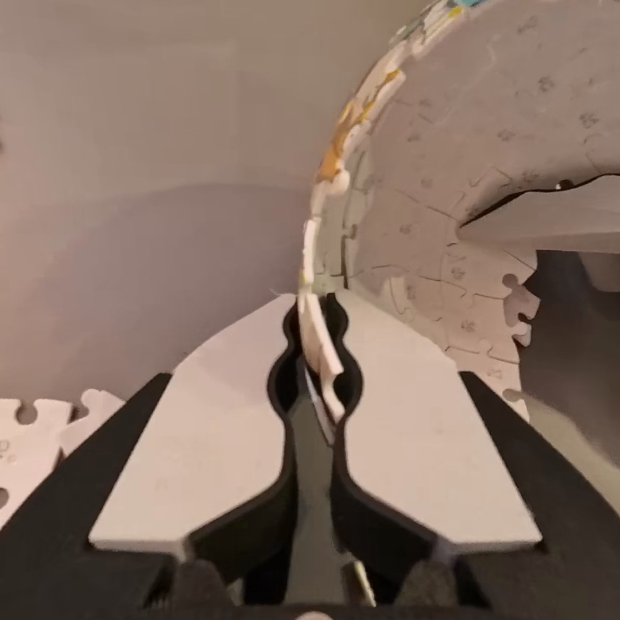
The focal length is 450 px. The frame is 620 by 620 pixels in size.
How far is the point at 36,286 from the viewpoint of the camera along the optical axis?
13.7 cm

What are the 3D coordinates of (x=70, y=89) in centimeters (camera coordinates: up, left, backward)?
(7.5, 8.2, -15.9)

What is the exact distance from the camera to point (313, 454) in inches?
5.84

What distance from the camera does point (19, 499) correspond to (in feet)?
0.389

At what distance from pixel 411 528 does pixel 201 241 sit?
122 millimetres

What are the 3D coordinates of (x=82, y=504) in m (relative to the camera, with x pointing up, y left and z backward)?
(-0.030, 0.034, -0.067)

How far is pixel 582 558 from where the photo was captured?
0.058 metres

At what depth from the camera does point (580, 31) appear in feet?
0.369

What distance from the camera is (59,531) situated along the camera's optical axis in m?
0.063

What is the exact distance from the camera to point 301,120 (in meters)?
0.187

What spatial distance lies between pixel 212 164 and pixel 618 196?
138 millimetres

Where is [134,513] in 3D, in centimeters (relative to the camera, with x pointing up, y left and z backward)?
(-3.1, 2.6, -6.6)

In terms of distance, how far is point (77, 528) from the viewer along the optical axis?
64mm

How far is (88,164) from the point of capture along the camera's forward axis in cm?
15.3
